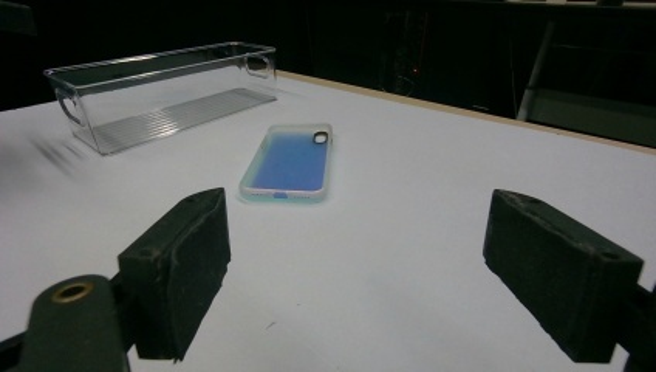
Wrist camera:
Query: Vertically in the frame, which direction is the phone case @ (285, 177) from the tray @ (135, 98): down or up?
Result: down
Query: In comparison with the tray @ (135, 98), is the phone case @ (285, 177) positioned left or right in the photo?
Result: right
